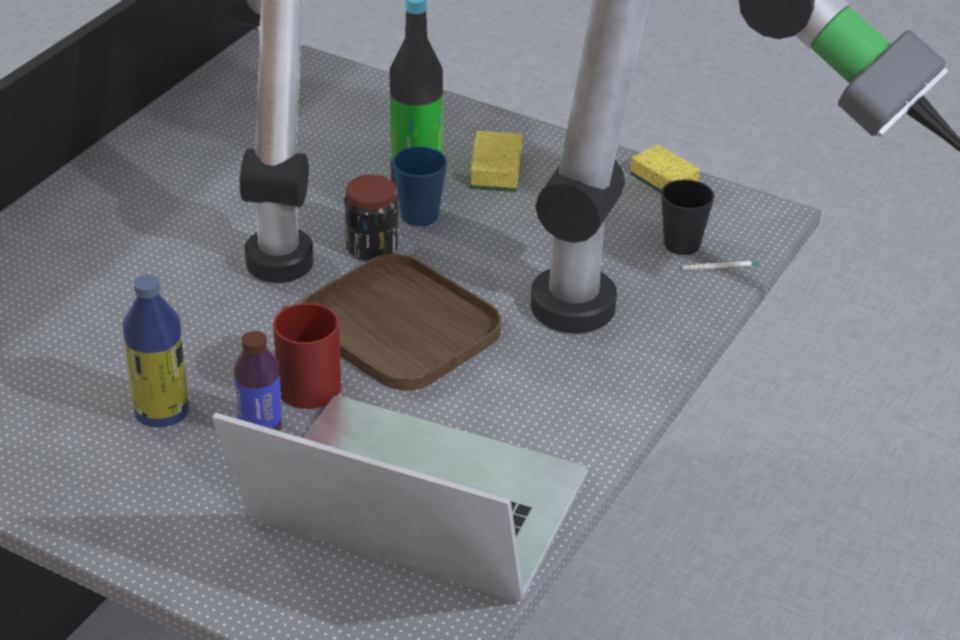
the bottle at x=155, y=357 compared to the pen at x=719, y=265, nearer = bottle
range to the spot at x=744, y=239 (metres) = 2.6
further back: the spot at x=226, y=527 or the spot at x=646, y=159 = spot at x=646, y=159
